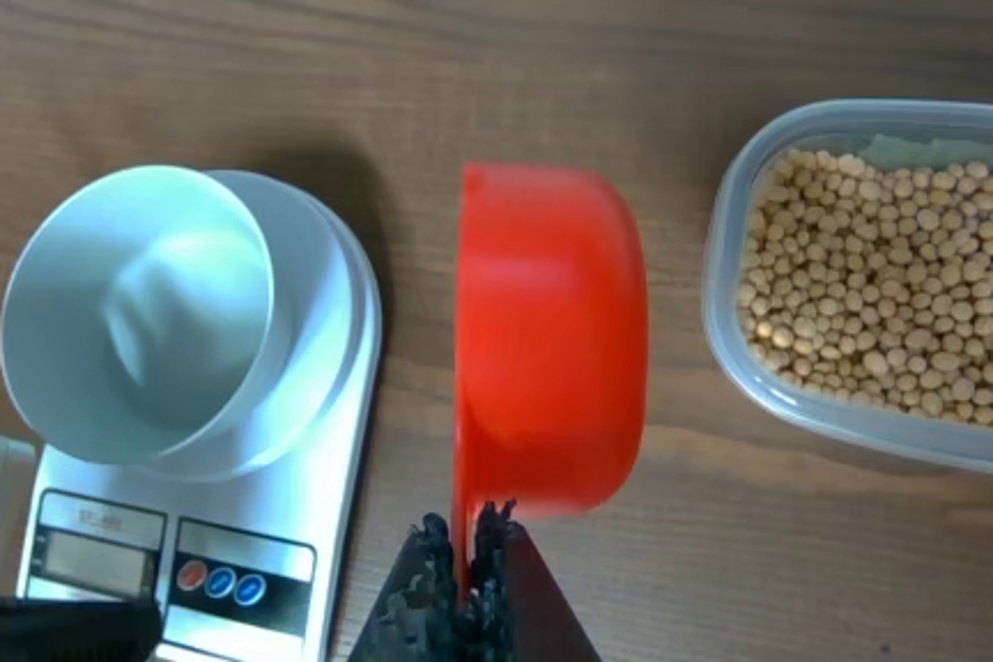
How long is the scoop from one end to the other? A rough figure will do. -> I make the scoop about 53 mm.
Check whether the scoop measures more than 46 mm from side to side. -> No
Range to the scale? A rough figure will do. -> Its depth is about 325 mm.
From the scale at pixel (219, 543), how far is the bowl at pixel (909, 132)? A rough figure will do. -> It's about 316 mm.
